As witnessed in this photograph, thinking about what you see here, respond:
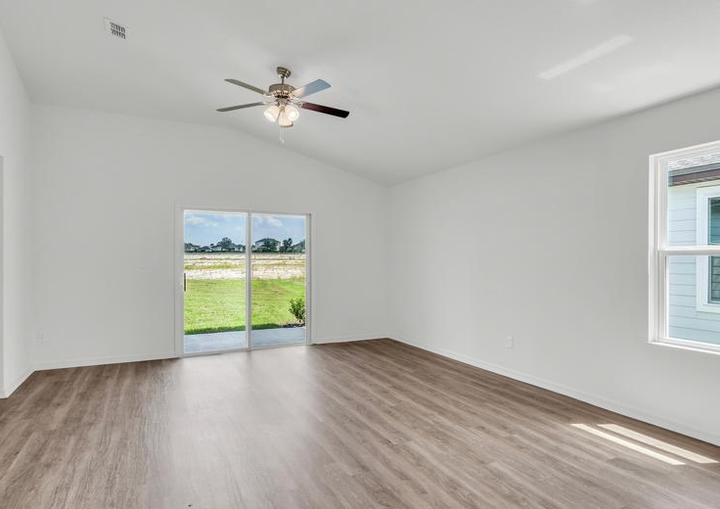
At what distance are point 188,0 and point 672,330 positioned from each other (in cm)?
458

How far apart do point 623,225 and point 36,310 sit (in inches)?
256

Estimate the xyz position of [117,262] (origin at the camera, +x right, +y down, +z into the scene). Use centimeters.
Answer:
(-312, 11, 585)

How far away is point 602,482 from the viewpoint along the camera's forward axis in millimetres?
2527

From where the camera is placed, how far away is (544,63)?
3.18 metres

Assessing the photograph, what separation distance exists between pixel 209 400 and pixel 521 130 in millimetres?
4062

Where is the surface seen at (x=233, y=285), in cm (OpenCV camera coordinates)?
(-184, 46, 651)

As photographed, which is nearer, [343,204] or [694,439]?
[694,439]

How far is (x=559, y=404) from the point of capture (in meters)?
3.93

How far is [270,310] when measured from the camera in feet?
22.2

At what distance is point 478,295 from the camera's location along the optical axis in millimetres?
5400

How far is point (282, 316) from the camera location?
22.7 ft

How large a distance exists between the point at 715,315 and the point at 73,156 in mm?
6973

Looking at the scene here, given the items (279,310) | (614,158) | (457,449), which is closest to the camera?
(457,449)

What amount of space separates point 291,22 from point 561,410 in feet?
12.8

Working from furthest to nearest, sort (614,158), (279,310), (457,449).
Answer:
(279,310), (614,158), (457,449)

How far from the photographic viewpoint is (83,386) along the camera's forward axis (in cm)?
481

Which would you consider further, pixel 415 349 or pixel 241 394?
pixel 415 349

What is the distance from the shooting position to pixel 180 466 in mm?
2889

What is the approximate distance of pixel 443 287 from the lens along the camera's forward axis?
6.08 metres

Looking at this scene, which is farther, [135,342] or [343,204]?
[343,204]

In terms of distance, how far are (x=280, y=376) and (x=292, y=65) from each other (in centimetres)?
331

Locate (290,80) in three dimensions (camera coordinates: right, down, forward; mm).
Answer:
(-674, -1698, 4366)
